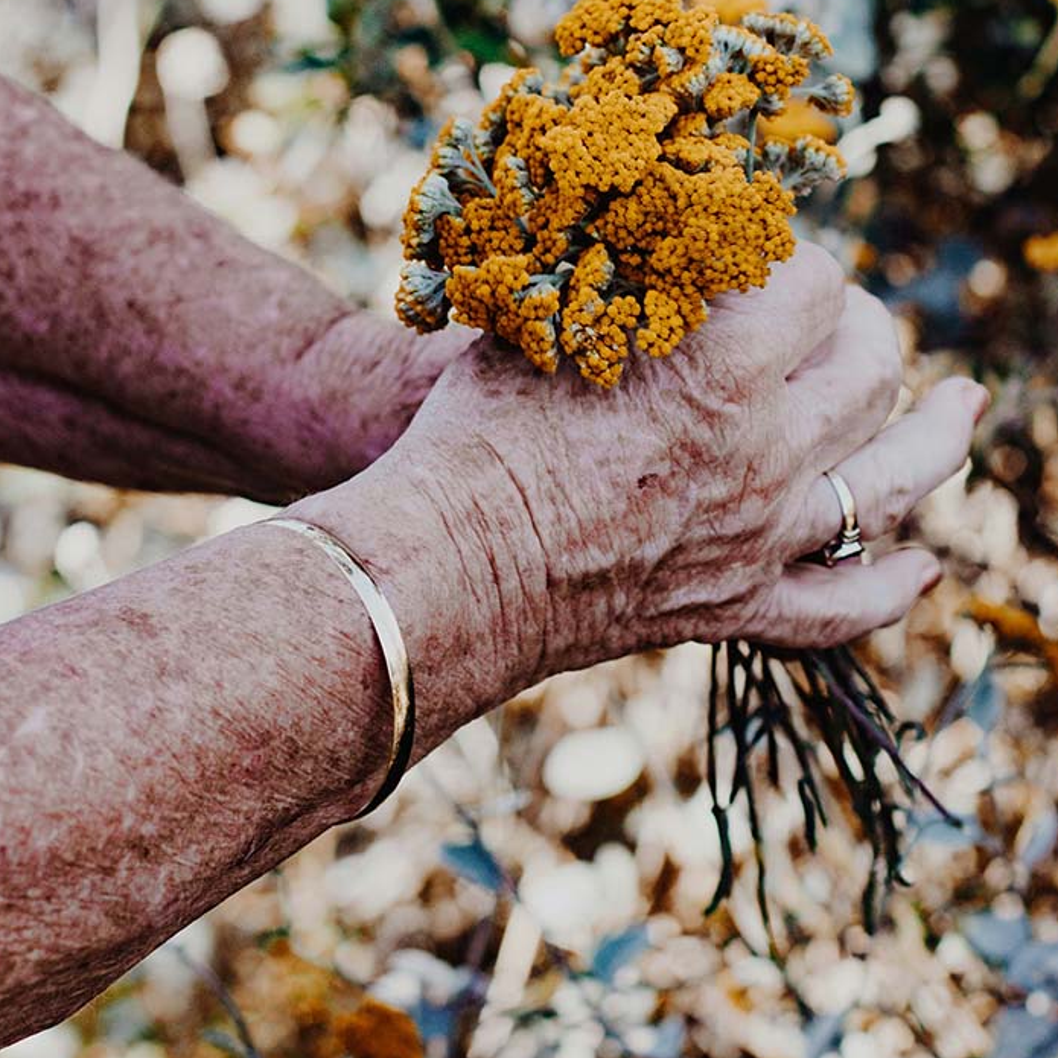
How far apart are the silver bangle bracelet seen at (385, 643) and the bouquet of yellow flowers seen at (646, 268) in real space, point to point?

0.10 metres

Tell me: pixel (419, 478) or pixel (76, 815), which is nearer the camera?

pixel (76, 815)

Give an estimate of the distance between pixel (303, 305) and pixel (76, 815).

0.21 metres

Are the camera and pixel (303, 305) separated by more than 1 metre? Answer yes or no.

no

